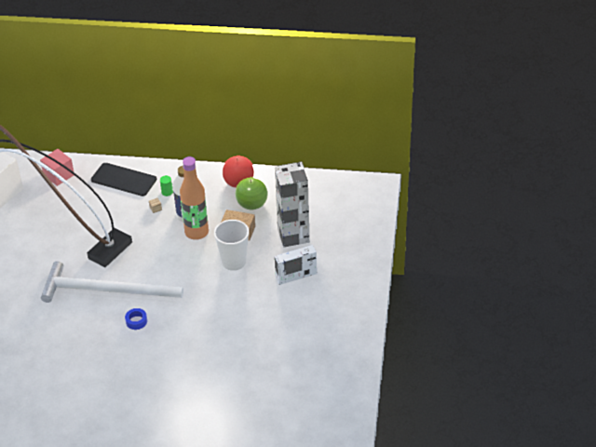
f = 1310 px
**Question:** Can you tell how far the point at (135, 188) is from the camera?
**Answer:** around 10.9 feet

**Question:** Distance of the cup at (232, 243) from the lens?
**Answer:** around 10.0 feet

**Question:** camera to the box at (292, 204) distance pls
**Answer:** around 10.1 feet

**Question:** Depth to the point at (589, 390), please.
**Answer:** around 12.2 feet

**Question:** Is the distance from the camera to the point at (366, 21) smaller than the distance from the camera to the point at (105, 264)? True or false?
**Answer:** false

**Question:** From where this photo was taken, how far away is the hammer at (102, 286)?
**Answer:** around 10.0 feet

